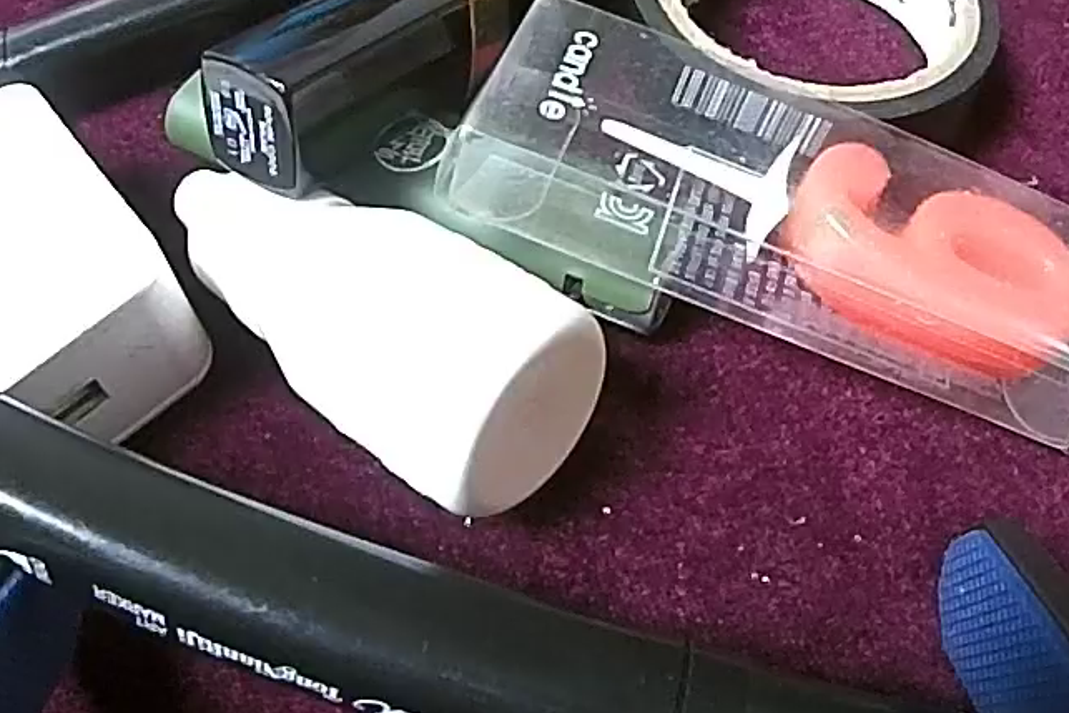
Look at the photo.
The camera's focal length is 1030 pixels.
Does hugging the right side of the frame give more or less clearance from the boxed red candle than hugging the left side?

Less.

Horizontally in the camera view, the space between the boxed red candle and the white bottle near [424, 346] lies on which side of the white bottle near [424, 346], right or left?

Right.

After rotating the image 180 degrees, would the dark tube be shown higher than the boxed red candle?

No.

